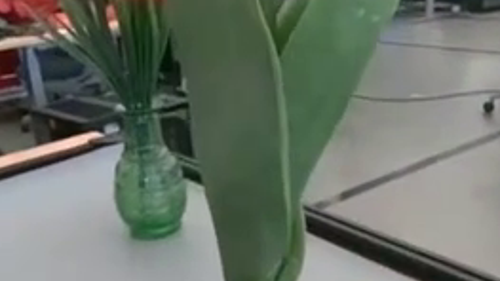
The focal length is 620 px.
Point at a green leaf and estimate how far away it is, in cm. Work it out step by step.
Location: (211, 8)
Edge pixels: (190, 101), (279, 81)
Span in pixels = √((279 - 190)² + (101 - 81)²) = 91 px
True span ≈ 1.5 cm
Depth = focal length × true span / span in pixels = 620 × 1.5 / 91 = 10.2 cm
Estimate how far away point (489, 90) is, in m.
3.79
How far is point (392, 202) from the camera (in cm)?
258.3
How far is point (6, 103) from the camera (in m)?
4.02
